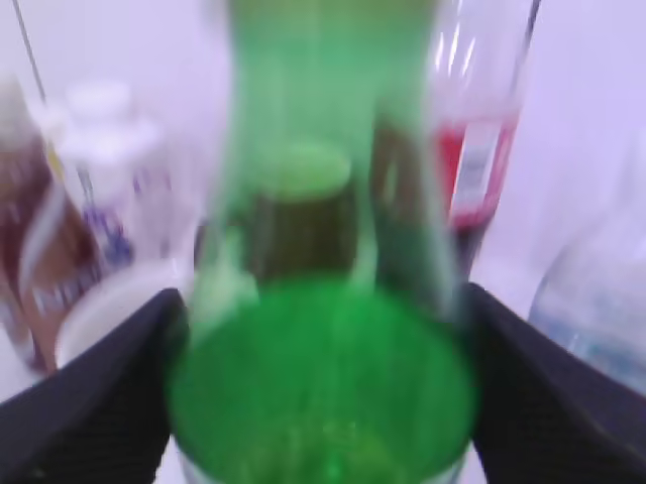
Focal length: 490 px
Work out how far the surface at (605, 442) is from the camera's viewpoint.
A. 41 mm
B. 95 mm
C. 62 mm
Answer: C. 62 mm
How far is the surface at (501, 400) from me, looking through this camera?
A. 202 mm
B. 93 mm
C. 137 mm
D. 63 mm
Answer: B. 93 mm
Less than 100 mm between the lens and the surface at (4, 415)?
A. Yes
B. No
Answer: A. Yes
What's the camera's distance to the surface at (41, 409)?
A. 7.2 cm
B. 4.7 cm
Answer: A. 7.2 cm
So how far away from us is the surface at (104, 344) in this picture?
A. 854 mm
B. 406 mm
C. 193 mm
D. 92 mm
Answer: D. 92 mm
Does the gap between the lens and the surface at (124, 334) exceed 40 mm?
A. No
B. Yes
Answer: B. Yes
